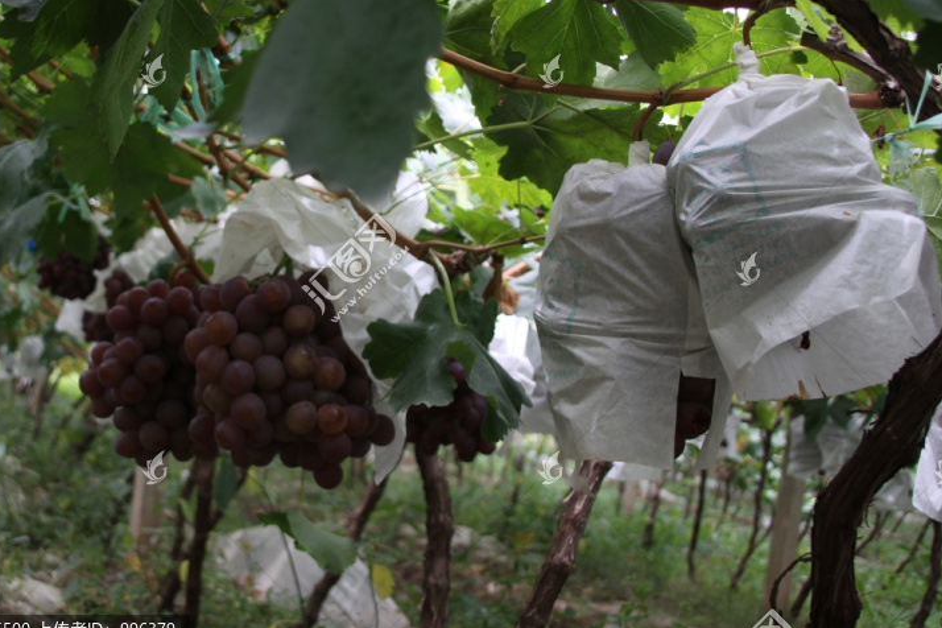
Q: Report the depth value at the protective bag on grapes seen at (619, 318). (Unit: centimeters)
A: 87.7 cm.
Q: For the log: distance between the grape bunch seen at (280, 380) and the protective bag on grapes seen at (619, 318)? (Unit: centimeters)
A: 33.0 cm.
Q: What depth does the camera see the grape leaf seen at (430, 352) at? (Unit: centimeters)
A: 101.7 cm.
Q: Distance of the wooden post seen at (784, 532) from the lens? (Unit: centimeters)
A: 241.6 cm.
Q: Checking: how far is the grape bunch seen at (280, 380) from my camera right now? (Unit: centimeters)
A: 102.5 cm.
